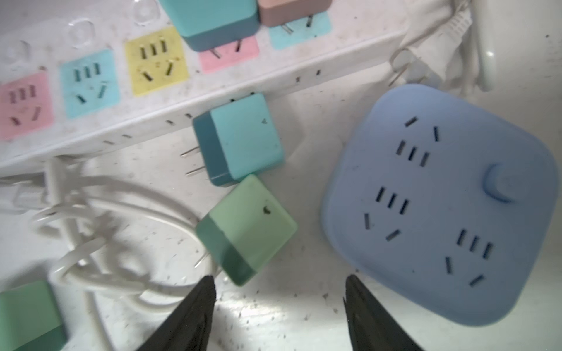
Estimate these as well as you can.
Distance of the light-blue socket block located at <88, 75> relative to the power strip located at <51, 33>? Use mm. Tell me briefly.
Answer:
About 38 mm, straight-line.
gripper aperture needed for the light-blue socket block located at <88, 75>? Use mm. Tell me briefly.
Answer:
34 mm wide.
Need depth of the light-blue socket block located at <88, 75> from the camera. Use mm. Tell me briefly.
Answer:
Close to 118 mm.
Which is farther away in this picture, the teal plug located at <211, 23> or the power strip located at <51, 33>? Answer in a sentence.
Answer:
I think the power strip.
